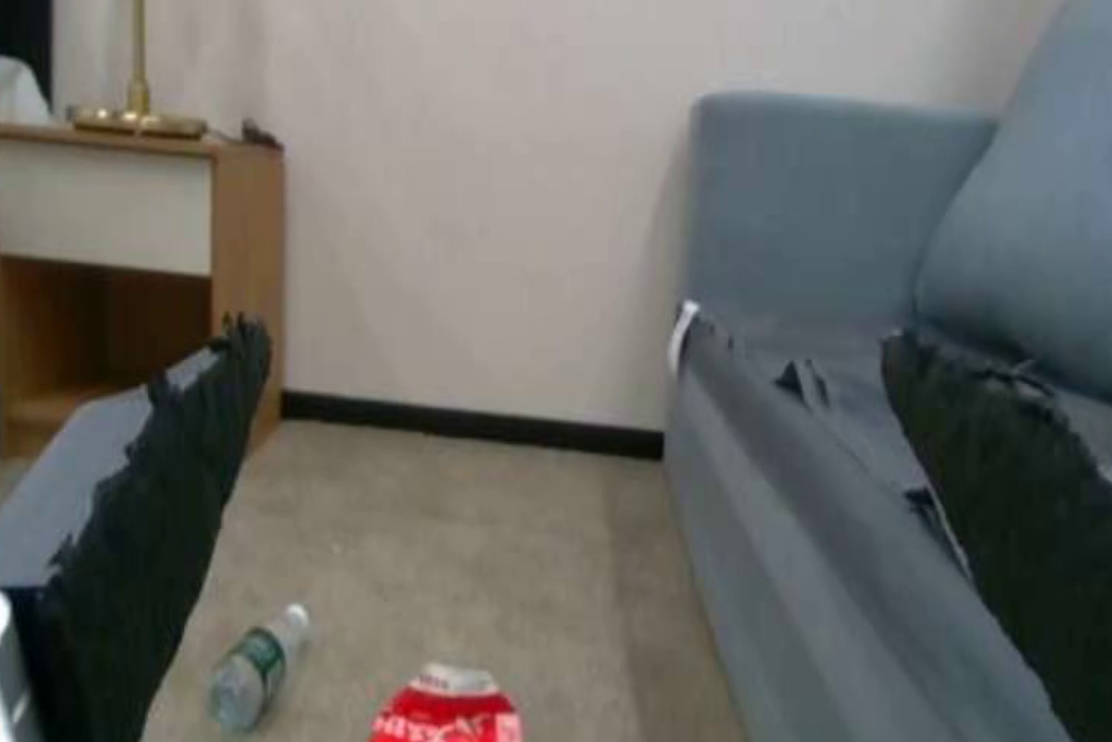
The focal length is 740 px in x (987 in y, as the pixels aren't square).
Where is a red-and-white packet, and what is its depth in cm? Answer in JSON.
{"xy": [447, 727], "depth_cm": 77.6}
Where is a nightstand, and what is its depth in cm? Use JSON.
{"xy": [130, 239], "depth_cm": 123.4}
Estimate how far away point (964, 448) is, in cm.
10.1
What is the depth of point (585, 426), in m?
1.58
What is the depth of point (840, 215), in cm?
132.3
